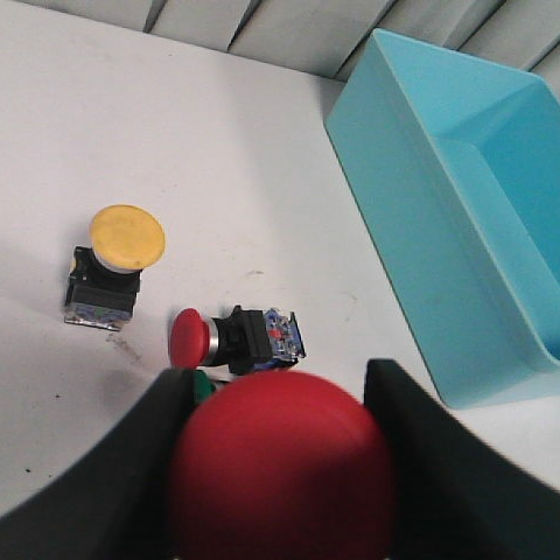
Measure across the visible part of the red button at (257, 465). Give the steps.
Physical size ≈ 3.5 cm
Edge pixels: (172, 465), (390, 465)
Apparent size = 390 − 172 = 218 px
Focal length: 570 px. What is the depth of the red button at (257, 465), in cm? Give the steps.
Depth = focal length × physical size / apparent size = 570 × 3.5 / 218 = 9.2 cm
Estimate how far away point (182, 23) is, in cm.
48.5
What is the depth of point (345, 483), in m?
0.090
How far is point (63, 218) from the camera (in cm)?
34.9
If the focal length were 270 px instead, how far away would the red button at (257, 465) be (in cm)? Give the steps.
Depth = focal length × physical size / apparent size = 270 × 3.5 / 218 = 4.3 cm
